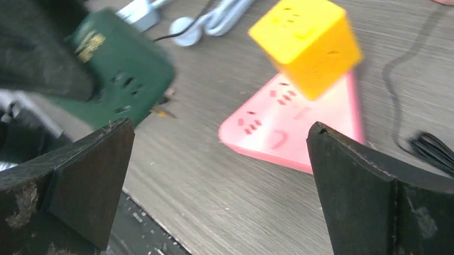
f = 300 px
Question: Which edge of the yellow cube adapter, right or left as the camera sees it, should a person grab to hold it at the end nearest the gripper?
A. left
B. right
Answer: A

Question: Without any mirroring error, which side of the gripper does the yellow cube adapter show up on in the camera image, left or right?
A. right
B. left
Answer: A

Question: If y coordinates were measured upward from the bottom edge of the photo, which of the yellow cube adapter or the pink power strip would have the smaller y?
A. the yellow cube adapter
B. the pink power strip
Answer: B

Question: If the photo were read like a map with north at the top, which of the yellow cube adapter or the pink power strip would be further south?
A. the pink power strip
B. the yellow cube adapter
Answer: A

